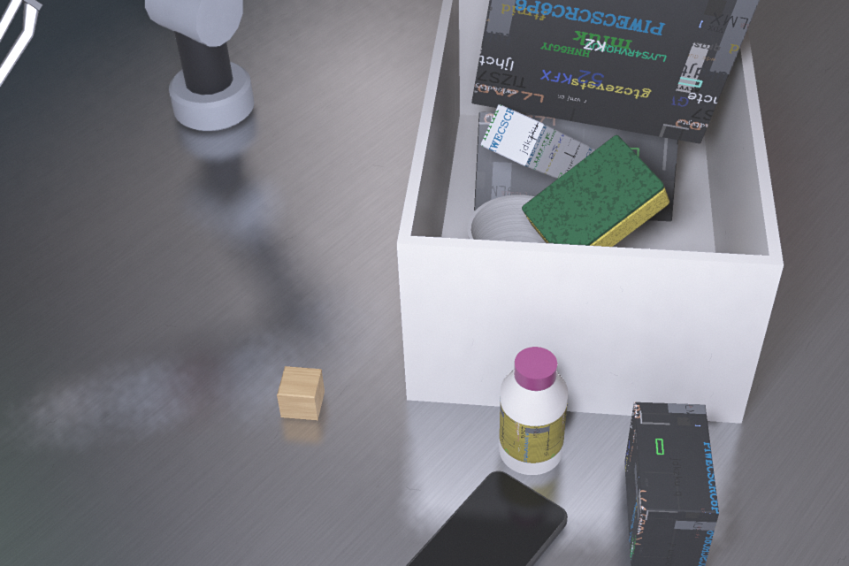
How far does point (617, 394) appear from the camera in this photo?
0.882m

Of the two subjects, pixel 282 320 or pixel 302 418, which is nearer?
pixel 302 418

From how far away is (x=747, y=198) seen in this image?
0.872m

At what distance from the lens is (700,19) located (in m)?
0.856

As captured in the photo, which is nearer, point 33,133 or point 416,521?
point 416,521

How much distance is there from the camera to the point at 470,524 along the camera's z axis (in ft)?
2.698

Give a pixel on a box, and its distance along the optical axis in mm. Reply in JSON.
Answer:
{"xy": [669, 485], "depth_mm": 765}

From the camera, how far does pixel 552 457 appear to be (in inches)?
33.58

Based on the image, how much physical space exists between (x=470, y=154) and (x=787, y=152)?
0.307 m

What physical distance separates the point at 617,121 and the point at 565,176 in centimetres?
8.7

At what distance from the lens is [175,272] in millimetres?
1026

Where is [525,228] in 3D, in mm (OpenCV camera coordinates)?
(86, -46, 975)

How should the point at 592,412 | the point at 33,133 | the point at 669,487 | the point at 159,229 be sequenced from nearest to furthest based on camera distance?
the point at 669,487 → the point at 592,412 → the point at 159,229 → the point at 33,133

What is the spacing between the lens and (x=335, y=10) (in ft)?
4.342

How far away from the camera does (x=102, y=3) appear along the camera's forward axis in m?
1.349

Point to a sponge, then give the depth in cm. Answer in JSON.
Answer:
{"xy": [598, 199], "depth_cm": 88.0}

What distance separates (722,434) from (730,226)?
17.4 cm

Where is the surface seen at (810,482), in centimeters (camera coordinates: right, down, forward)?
(28.4, 14.7, 84.9)

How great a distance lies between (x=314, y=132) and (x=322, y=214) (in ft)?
0.413
